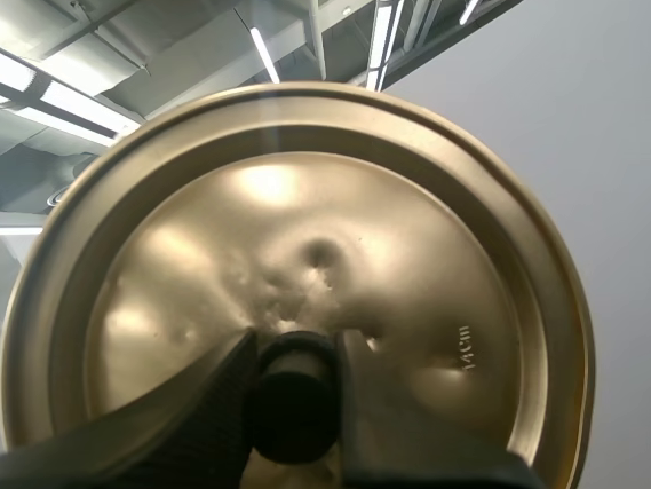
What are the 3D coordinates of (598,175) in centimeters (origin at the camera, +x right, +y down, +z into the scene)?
(28.6, -7.2, 44.8)

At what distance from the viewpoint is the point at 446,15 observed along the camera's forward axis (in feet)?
9.693

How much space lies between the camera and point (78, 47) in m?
2.166

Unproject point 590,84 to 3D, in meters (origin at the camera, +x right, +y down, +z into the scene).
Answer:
(0.288, -0.174, 0.464)

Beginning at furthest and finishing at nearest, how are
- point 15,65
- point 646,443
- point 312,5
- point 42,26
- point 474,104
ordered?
point 312,5
point 42,26
point 15,65
point 474,104
point 646,443

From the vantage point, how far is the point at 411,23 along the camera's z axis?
9.410ft

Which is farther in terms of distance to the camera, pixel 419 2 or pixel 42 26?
pixel 419 2

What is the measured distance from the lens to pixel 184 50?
2.478 m

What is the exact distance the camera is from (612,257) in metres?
0.433

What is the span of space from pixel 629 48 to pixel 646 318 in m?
0.288

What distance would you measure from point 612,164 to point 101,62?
2.505 metres

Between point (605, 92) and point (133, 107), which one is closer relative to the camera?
point (605, 92)

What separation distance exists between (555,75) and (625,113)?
83 mm

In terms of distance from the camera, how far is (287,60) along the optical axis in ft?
9.677

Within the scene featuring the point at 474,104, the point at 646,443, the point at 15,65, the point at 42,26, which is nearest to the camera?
the point at 646,443

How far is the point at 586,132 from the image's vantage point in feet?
1.502

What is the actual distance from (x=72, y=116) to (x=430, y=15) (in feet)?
7.614

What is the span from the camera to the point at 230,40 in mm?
2554

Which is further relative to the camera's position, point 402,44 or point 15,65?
point 402,44

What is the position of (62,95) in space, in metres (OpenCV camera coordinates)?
(-0.861, -0.489, 1.473)

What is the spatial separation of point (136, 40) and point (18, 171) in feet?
3.458

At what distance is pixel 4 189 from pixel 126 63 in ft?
3.296

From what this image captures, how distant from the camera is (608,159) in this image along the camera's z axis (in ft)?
1.471
